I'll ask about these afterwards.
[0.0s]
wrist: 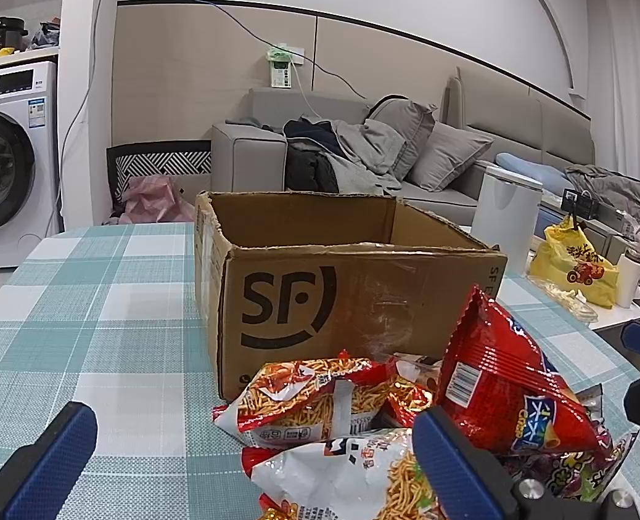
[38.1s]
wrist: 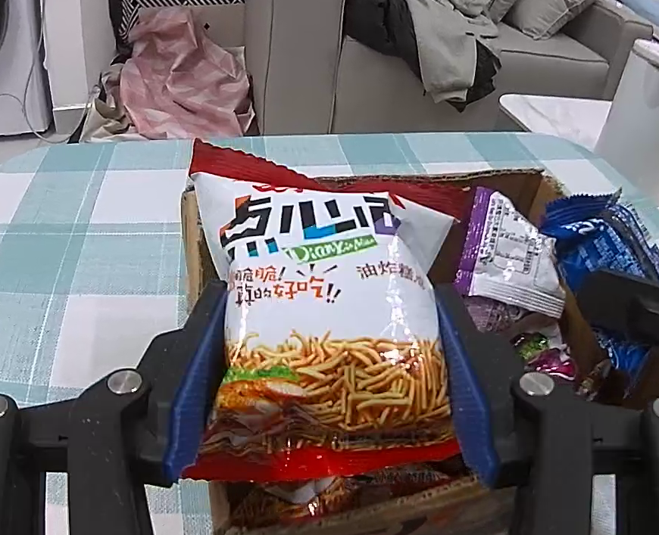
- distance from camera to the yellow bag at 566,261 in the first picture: 0.9 metres
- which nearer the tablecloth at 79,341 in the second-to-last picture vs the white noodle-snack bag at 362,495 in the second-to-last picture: the white noodle-snack bag
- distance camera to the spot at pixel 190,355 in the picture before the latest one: 0.3 metres
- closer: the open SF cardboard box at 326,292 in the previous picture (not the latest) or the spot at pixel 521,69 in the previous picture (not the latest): the open SF cardboard box at 326,292 in the previous picture (not the latest)
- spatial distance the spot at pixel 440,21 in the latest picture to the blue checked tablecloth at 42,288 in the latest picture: 1.4 metres
